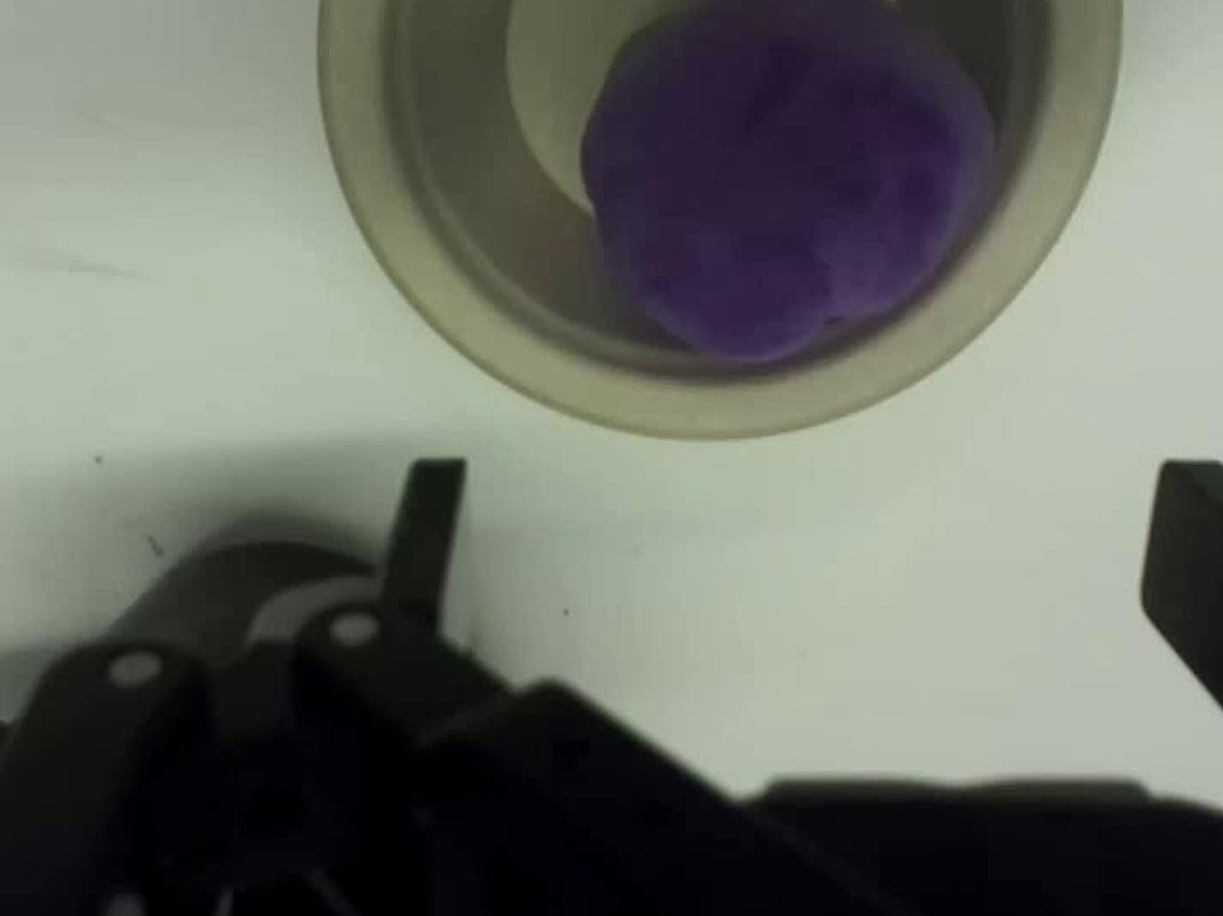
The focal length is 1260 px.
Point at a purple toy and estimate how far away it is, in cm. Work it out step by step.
Position in the image: (789, 127)
Endpoints: (603, 242), (970, 79)
Size in pixels = √((970 − 603)² + (242 − 79)²) = 402 px
True size ≈ 6.9 cm
Distance = focal length × true size ÷ size in pixels = 1260 × 6.9 ÷ 402 = 21.6 cm
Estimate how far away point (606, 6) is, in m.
0.28
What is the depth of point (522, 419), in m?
0.32
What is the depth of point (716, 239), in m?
0.21
